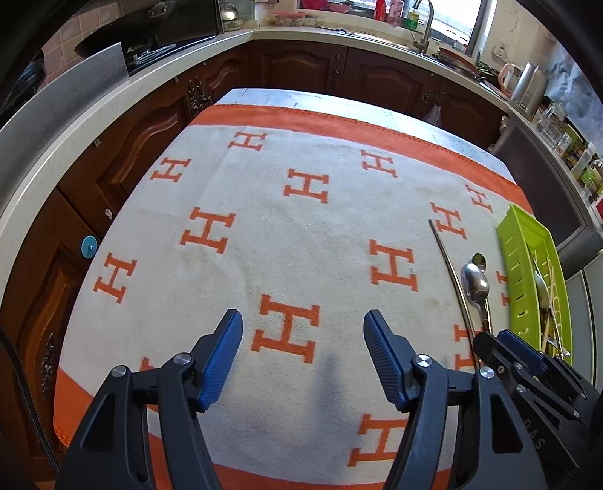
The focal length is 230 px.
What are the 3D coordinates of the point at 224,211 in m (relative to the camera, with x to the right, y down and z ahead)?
(-0.074, -0.044, 0.217)

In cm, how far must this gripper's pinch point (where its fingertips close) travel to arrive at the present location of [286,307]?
4.6

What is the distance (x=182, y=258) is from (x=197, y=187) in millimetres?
90

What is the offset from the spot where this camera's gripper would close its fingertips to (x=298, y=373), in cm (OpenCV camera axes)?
(-0.1, 5.0, 2.1)

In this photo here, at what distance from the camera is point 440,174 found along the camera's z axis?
28.2cm

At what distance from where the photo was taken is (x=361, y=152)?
28.3cm

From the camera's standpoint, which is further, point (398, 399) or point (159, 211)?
point (159, 211)

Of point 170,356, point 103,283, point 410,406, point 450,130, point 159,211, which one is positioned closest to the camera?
point 410,406

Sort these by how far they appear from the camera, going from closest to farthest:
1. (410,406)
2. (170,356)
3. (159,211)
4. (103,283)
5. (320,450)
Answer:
1. (410,406)
2. (320,450)
3. (170,356)
4. (103,283)
5. (159,211)

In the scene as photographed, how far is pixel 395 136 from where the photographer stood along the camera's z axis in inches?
12.55

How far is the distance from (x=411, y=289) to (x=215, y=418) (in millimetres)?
193

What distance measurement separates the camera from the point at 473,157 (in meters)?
0.35

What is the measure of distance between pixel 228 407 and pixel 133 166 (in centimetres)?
42.8

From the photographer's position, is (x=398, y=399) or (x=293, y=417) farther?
(x=293, y=417)

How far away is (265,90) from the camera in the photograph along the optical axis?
39.1 cm

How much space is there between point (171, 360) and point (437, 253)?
241mm

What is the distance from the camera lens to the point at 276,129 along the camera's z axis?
0.974 feet

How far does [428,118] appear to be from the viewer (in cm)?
71.3

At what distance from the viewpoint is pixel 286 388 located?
145 mm

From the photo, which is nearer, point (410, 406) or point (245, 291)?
point (410, 406)

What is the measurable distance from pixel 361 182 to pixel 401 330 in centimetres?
16.6

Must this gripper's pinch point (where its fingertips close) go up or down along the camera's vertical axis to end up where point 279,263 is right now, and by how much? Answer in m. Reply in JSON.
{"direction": "up", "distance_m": 0.028}

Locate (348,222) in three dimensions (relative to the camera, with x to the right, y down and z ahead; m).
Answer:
(0.046, -0.032, 0.220)

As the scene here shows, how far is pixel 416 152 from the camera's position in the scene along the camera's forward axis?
0.30 m

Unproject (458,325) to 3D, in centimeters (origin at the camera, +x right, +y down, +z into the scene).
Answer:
(14.9, 6.6, 17.4)

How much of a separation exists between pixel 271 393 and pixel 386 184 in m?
0.25

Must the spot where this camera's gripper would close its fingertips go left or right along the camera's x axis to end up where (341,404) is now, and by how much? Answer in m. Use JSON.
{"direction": "right", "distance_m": 0.030}
